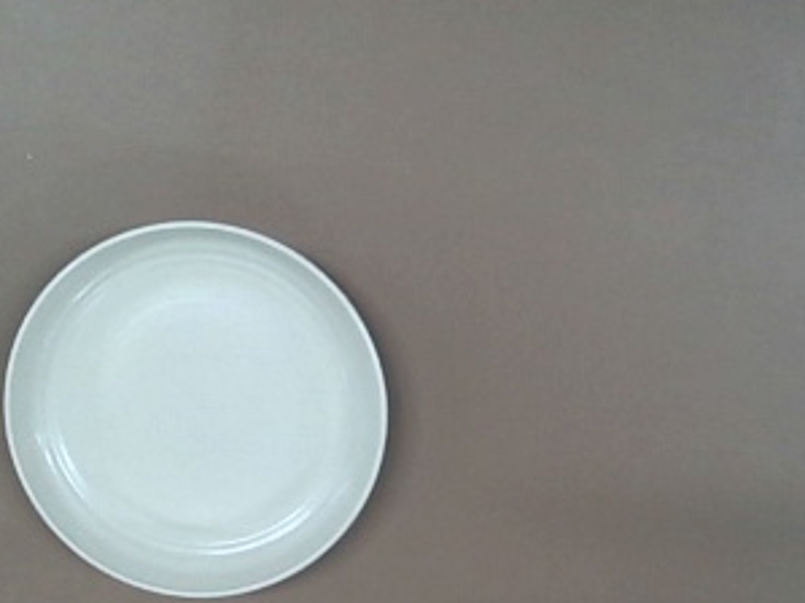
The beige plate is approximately 202 mm in width.
